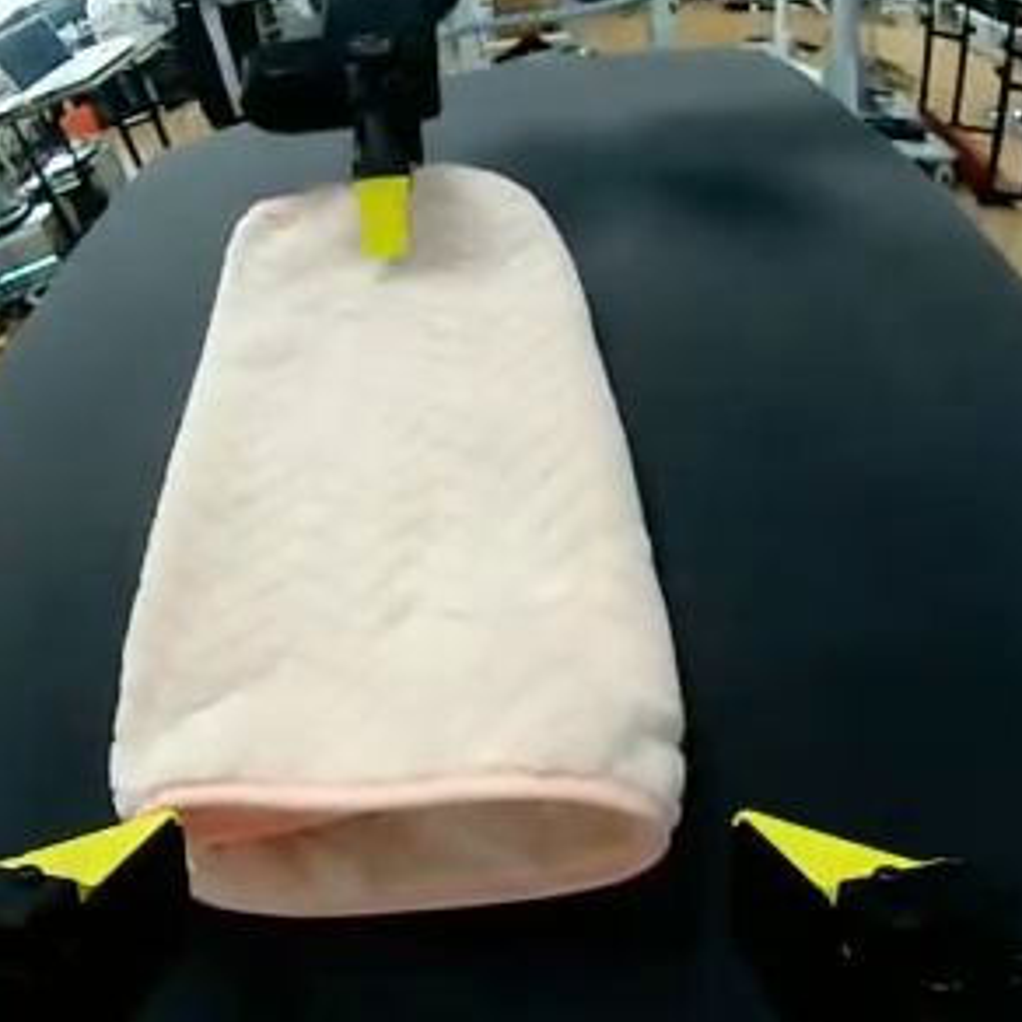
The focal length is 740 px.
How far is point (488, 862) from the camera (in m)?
0.18
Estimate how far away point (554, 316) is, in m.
0.30
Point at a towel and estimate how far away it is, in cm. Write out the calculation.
Pixel: (400, 558)
Endpoints: (140, 576), (640, 514)
Span in pixels = sqrt((640 - 140)^2 + (576 - 514)^2) = 504 px
Physical span: about 16.7 cm
Depth = focal length * physical span / span in pixels = 740 * 16.7 / 504 = 24.5 cm
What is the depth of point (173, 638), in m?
0.22
